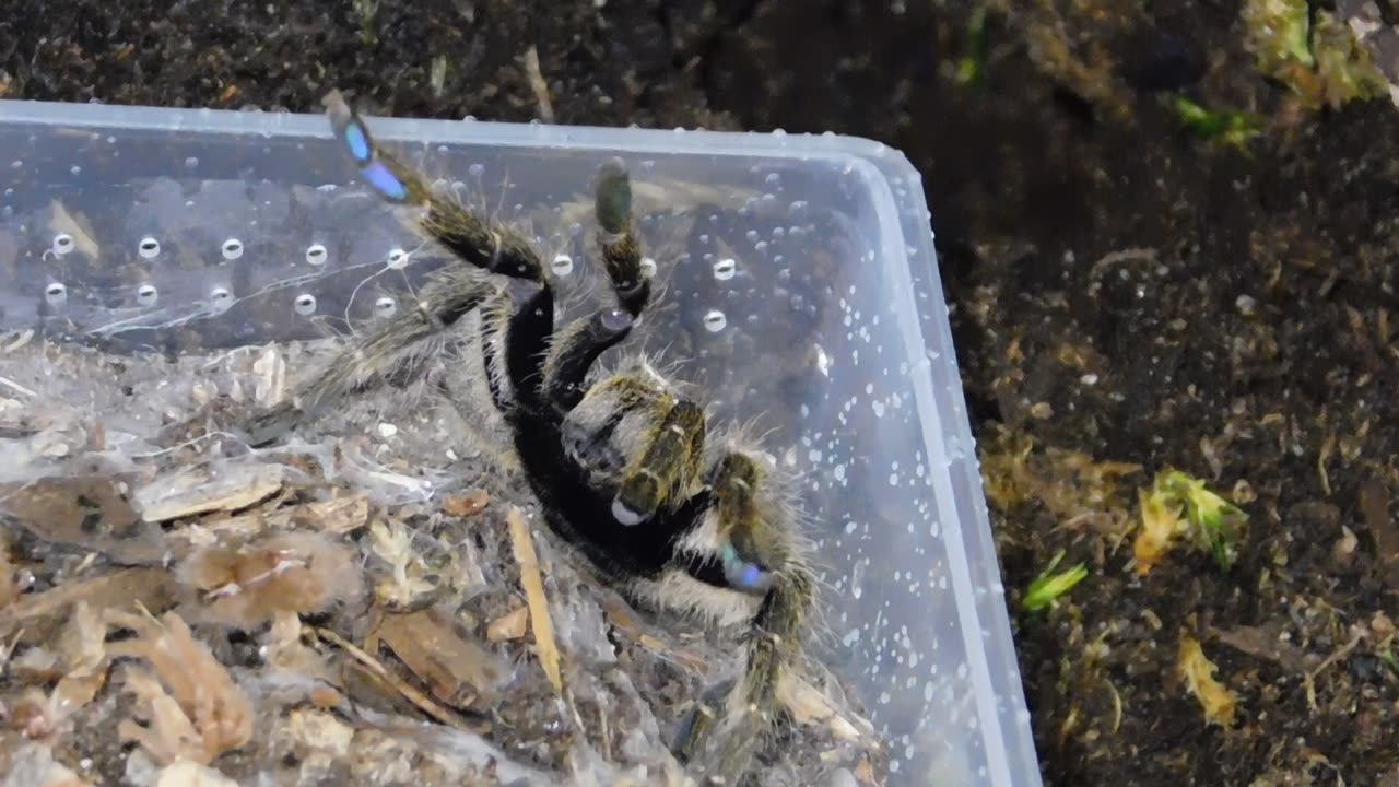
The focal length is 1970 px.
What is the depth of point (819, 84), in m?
0.307
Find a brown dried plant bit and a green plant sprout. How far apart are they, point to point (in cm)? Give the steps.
Brown dried plant bit: at (535, 597), depth ≈ 24.6 cm
Green plant sprout: at (1204, 514), depth ≈ 28.5 cm
Offset across the image ≈ 9.4 cm
Depth offset = 28.5 − 24.6 = 3.9 cm
Total distance = √(offset across the image² + depth offset²) = √(9.4² + 3.9²) = 10.2 cm
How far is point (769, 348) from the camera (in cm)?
27.9
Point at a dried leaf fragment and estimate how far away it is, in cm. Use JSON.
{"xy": [273, 577], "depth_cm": 23.3}
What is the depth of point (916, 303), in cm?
25.0
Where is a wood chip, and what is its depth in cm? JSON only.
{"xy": [289, 519], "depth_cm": 24.4}
